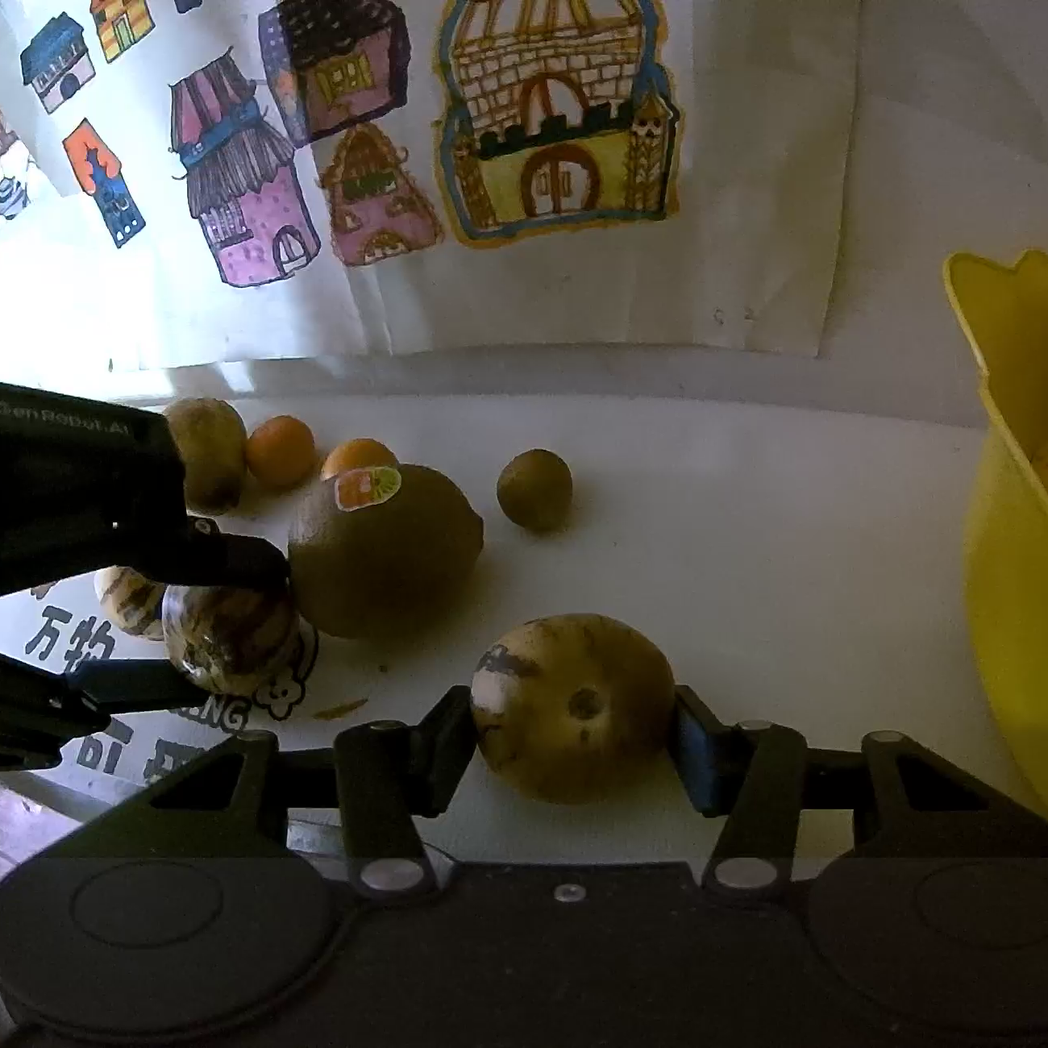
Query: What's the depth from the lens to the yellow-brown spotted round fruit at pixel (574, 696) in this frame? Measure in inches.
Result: around 4.7 inches
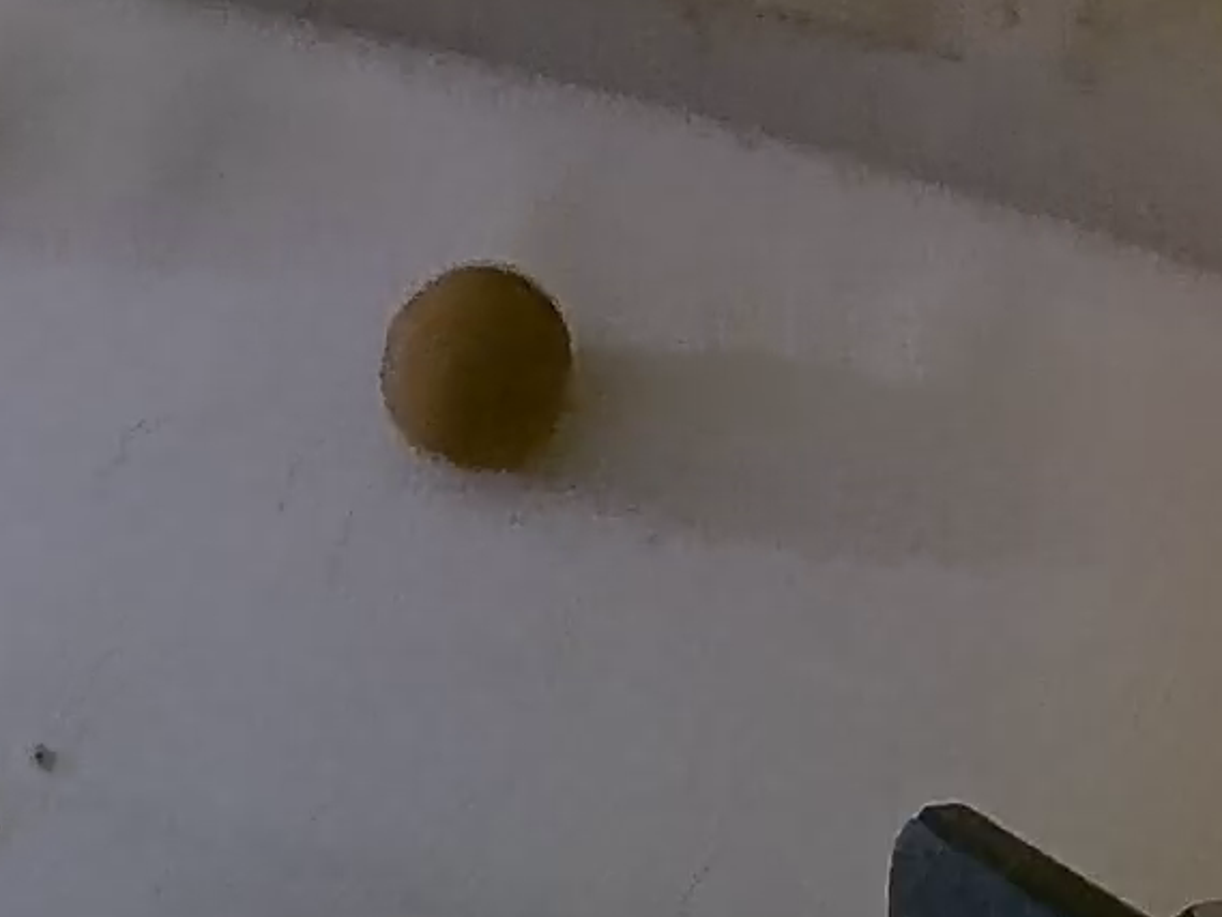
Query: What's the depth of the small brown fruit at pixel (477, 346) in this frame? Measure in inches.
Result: around 8.7 inches
